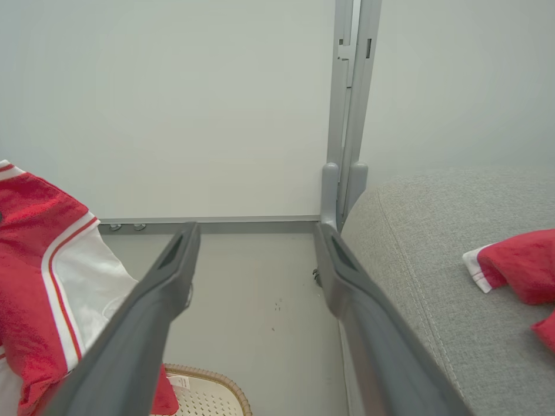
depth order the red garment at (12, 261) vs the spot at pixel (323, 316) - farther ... spot at pixel (323, 316)
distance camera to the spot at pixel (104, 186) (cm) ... 76.6
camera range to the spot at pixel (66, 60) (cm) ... 58.1
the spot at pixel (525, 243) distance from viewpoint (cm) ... 24.1
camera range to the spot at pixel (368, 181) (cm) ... 75.3
